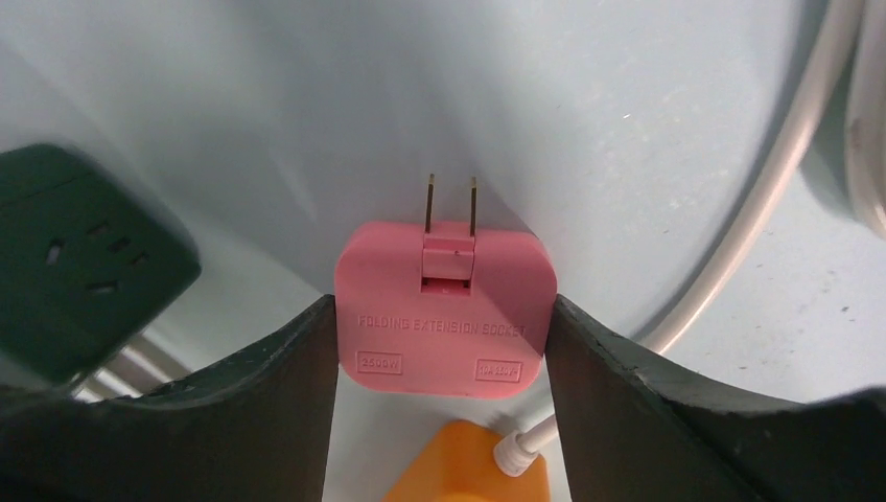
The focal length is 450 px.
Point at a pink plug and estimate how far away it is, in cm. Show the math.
Pixel: (447, 282)
Opposite edges: (335, 278), (554, 293)
Apparent size = √((554 − 335)² + (293 − 278)²) = 220 px
Actual size ≈ 6.1 cm
Depth = focal length × actual size / apparent size = 450 × 6.1 / 220 = 12.5 cm
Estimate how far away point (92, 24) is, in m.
0.122
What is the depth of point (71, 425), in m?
0.043
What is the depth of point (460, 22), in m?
0.116
